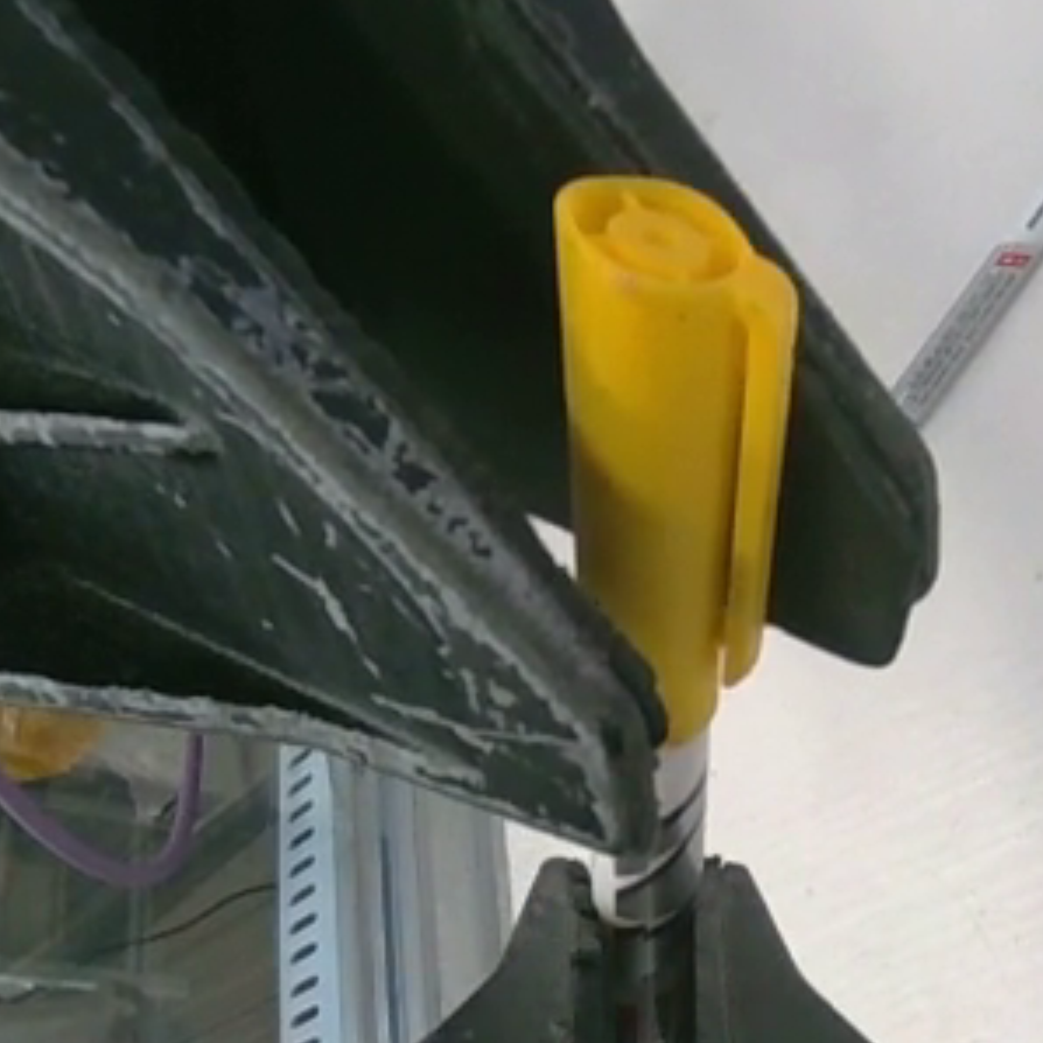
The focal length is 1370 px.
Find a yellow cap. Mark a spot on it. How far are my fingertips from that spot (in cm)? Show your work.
Where the fingertips would meet: at (657, 892), depth ≈ 14.9 cm
Yellow cap: at (677, 309), depth ≈ 8.2 cm
Ahead = object depth - fingertip depth = 8.2 - 14.9 = -6.7 cm
Right of the fingertips ≈ 0.2 cm
Down from the fingertips ≈ -4.3 cm
Straight-line distance = sqrt(ahead^2 + right^2 + down^2) = sqrt((-6.7)^2 + 0.2^2 + (-4.3)^2) = 8.0 cm
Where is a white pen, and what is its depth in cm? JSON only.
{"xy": [1020, 250], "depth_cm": 33.0}
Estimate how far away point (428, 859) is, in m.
0.445
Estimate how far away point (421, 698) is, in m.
0.090
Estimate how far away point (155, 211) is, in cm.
7.7
